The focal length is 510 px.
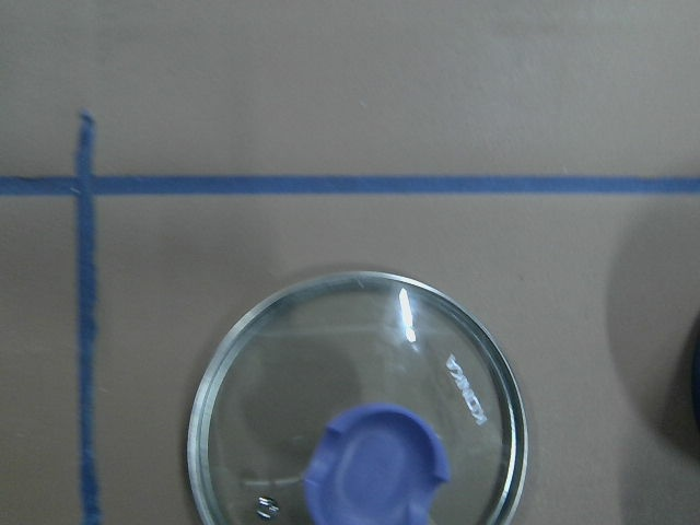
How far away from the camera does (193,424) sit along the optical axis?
256 millimetres

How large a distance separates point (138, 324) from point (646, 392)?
280 mm

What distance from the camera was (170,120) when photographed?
0.26 meters

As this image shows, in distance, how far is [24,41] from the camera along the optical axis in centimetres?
25.7

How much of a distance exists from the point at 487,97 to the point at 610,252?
112mm

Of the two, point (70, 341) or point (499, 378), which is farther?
point (499, 378)

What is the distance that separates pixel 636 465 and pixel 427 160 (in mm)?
207

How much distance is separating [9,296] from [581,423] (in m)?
0.31

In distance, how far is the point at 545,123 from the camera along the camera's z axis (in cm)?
28.7

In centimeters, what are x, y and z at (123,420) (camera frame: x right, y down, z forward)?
(-11.4, 7.8, 25.5)

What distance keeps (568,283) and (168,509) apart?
24.3 cm

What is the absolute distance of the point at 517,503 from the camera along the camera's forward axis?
0.28 m

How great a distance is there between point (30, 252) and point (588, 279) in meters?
0.30

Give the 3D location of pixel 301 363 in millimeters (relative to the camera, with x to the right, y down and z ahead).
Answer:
(-26, 51, 266)

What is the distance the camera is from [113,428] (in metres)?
0.26

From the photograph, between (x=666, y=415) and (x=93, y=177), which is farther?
(x=666, y=415)

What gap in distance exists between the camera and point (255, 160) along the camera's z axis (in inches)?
10.54

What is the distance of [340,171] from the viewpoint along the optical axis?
273mm

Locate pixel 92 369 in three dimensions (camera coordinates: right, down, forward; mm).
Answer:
(-129, 52, 255)

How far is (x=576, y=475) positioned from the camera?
281 mm

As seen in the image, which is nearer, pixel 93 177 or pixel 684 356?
pixel 93 177
